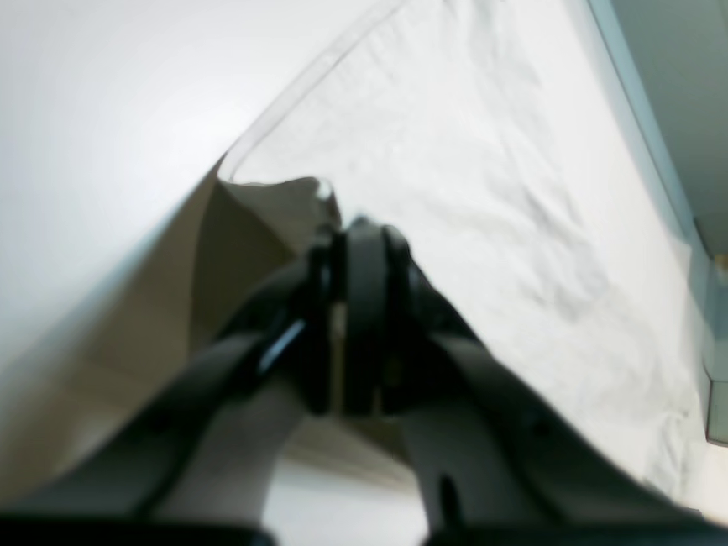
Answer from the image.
Prompt: Point to the t-shirt. It may not be in the frame, in which case answer null.
Response: [473, 186]

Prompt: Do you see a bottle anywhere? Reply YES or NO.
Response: NO.

Prompt: Need depth of pixel [103, 360] from the camera. Use a full sentence.
Response: Pixel [103, 360] sits 18.2 centimetres from the camera.

